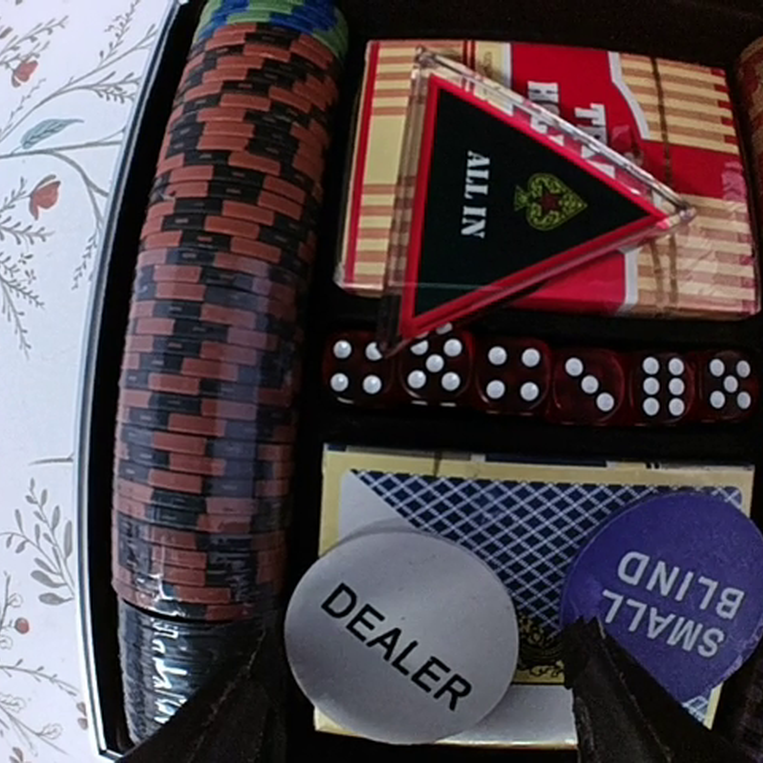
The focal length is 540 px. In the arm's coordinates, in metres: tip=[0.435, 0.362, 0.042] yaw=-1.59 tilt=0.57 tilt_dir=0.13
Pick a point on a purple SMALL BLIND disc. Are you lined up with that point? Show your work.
Purple SMALL BLIND disc: pixel (671, 588)
Where the gripper would land: (425, 653)
Error right in the image ≈ 0.048 m
Error up in the image ≈ 0.011 m
Image right, in the arm's axes = (cos(yaw), sin(yaw)) = (cos(-1.59), sin(-1.59)) = (-0.019, -1.000)
Image up, in the arm's axes = (-sin(yaw), cos(yaw)) = (1.000, -0.019)
Move = error right × image right + error up × image up = 0.048 × (-0.019, -1.000) + 0.011 × (1.000, -0.019) = (0.010, -0.048) m
New position = tip + move = (0.435, 0.362) + (0.010, -0.048) = (0.445, 0.314) m
Distance to move = √(0.010² + (-0.048)²) = 0.049 m
Lined up (within 0.02 m)? 0.049 ≥ 0.02, so no
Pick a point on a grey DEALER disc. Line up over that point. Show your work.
Grey DEALER disc: pixel (401, 636)
Where the gripper would land: (425, 653)
Error right in the image ≈ -0.004 m
Error up in the image ≈ 0.004 m
Image right, in the arm's axes = (cos(yaw), sin(yaw)) = (cos(-1.59), sin(-1.59)) = (-0.019, -1.000)
Image up, in the arm's axes = (-sin(yaw), cos(yaw)) = (1.000, -0.019)
Move = error right × image right + error up × image up = -0.004 × (-0.019, -1.000) + 0.004 × (1.000, -0.019) = (0.004, 0.004) m
New position = tip + move = (0.435, 0.362) + (0.004, 0.004) = (0.439, 0.366) m
Distance to move = √(0.004² + 0.004²) = 0.006 m
Lined up before moving (within 0.02 m)? 0.006 < 0.02, so yes
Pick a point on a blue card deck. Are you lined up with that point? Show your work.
Blue card deck: pixel (526, 493)
Where the gripper would land: (425, 653)
Error right in the image ≈ 0.020 m
Error up in the image ≈ 0.030 m
Image right, in the arm's axes = (cos(yaw), sin(yaw)) = (cos(-1.59), sin(-1.59)) = (-0.019, -1.000)
Image up, in the arm's axes = (-sin(yaw), cos(yaw)) = (1.000, -0.019)
Move = error right × image right + error up × image up = 0.020 × (-0.019, -1.000) + 0.030 × (1.000, -0.019) = (0.030, -0.021) m
New position = tip + move = (0.435, 0.362) + (0.030, -0.021) = (0.465, 0.341) m
Distance to move = √(0.030² + (-0.021)²) = 0.037 m
Lined up (within 0.02 m)? 0.037 ≥ 0.02, so no
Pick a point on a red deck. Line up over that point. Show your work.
Red deck: pixel (701, 239)
Where the gripper would land: (425, 653)
Error right in the image ≈ 0.061 m
Error up in the image ≈ 0.082 m
Image right, in the arm's axes = (cos(yaw), sin(yaw)) = (cos(-1.59), sin(-1.59)) = (-0.019, -1.000)
Image up, in the arm's axes = (-sin(yaw), cos(yaw)) = (1.000, -0.019)
Move = error right × image right + error up × image up = 0.061 × (-0.019, -1.000) + 0.082 × (1.000, -0.019) = (0.081, -0.063) m
New position = tip + move = (0.435, 0.362) + (0.081, -0.063) = (0.516, 0.299) m
Distance to move = √(0.081² + (-0.063)²) = 0.103 m
Lined up before moving (within 0.02 m)? 0.103 ≥ 0.02, so no
